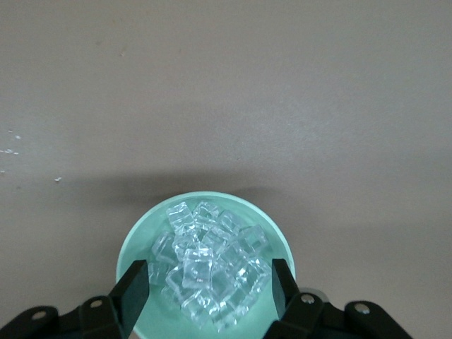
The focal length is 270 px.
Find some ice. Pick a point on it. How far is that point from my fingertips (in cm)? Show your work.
Where the fingertips would meet: pixel (209, 270), depth ≈ 16.4 cm
Ice: pixel (162, 247), depth ≈ 22.6 cm
Forward = object depth − fingertip depth = 22.6 − 16.4 = 6.2 cm
Right of the fingertips ≈ -4.3 cm
Down from the fingertips ≈ 0.4 cm
Straight-line distance = √(forward² + right² + down²) = √(6.2² + (-4.3)² + 0.4²) = 7.6 cm
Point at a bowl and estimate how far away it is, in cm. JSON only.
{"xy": [160, 320], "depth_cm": 22.2}
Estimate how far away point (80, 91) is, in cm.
25.0
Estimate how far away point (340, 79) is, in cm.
24.9
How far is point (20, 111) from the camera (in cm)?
25.1
